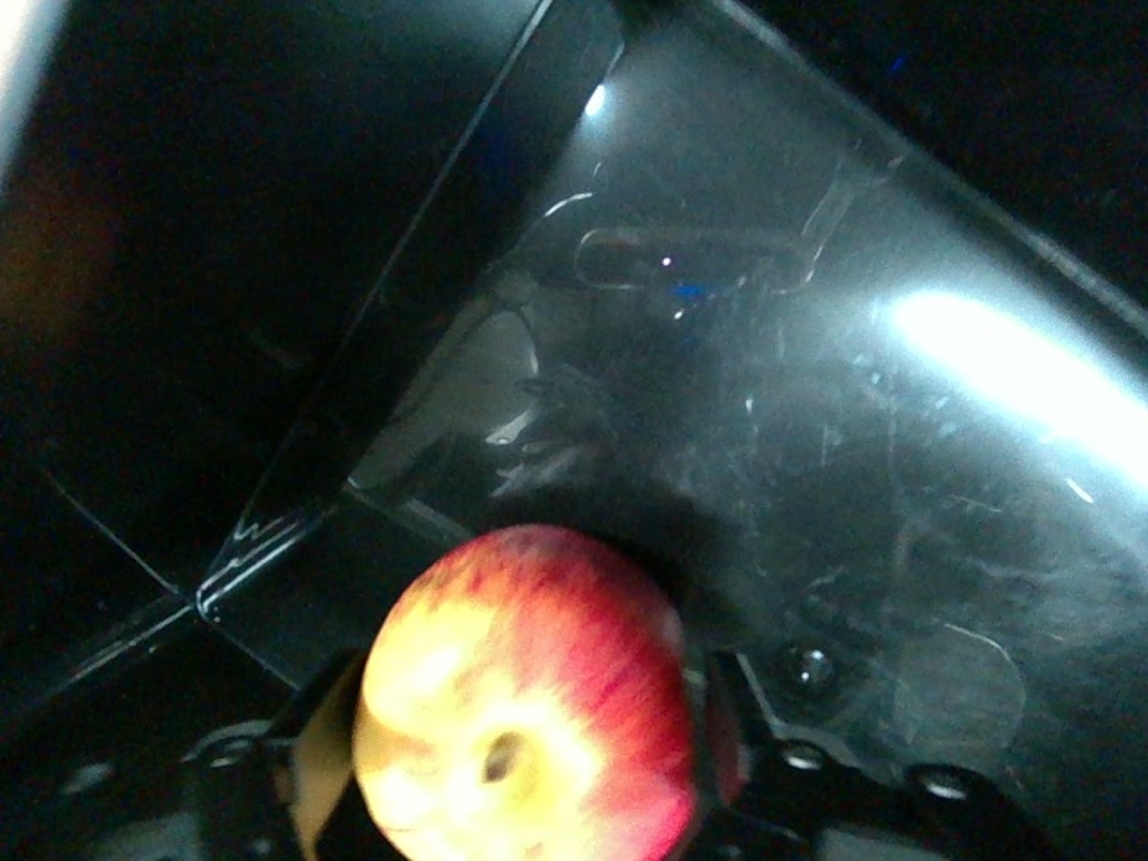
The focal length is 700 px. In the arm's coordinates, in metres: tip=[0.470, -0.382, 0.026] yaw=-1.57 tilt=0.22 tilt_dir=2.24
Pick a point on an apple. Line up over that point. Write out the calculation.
Apple: at (530, 689)
Where the gripper would land: (536, 701)
Error right in the image ≈ 0.007 m
Error up in the image ≈ 0.025 m
Image right, in the arm's axes = (cos(yaw), sin(yaw)) = (cos(-1.57), sin(-1.57)) = (0.001, -1.000)
Image up, in the arm's axes = (-sin(yaw), cos(yaw)) = (1.000, 0.001)
Move = error right · image right + error up · image up = 0.007 · (0.001, -1.000) + 0.025 · (1.000, 0.001) = (0.025, -0.007) m
Goal = tip + move = (0.470, -0.382) + (0.025, -0.007) = (0.495, -0.389) m
Distance to move = √(0.025² + (-0.007)²) = 0.026 m
Lined up to begin with (within 0.02 m)? 0.026 ≥ 0.02, so no
